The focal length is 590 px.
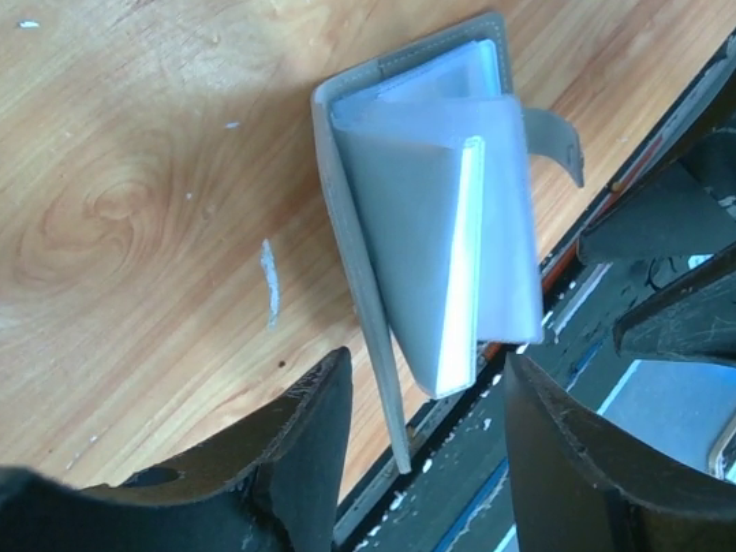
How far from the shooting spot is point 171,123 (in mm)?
175

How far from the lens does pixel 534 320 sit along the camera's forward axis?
0.214 meters

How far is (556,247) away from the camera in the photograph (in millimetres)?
307

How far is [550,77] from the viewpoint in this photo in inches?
10.18

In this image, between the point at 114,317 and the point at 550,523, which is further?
the point at 114,317

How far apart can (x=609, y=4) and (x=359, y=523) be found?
0.277 meters

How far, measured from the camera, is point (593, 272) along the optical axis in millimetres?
337

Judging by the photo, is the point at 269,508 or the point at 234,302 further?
the point at 234,302

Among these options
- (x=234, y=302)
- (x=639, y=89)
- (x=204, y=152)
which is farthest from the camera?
(x=639, y=89)

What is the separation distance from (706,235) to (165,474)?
0.204 m

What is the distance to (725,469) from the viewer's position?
2.072 ft

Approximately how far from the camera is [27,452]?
183 mm

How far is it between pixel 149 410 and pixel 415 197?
0.112 meters

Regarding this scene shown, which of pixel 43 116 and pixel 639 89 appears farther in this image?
pixel 639 89

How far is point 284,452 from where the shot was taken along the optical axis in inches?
3.29

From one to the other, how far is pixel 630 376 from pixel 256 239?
1.045 feet

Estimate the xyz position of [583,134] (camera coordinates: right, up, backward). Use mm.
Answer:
(108, 71, -287)

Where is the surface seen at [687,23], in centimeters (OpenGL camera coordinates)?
(17.5, 13.8, -30.7)

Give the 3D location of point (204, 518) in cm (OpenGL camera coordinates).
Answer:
(-1.4, -2.1, -5.1)

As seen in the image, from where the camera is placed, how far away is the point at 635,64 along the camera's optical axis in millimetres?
292

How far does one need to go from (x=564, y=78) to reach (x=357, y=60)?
4.51 inches

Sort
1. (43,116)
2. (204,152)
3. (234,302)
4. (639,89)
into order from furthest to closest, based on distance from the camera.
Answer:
(639,89), (234,302), (204,152), (43,116)
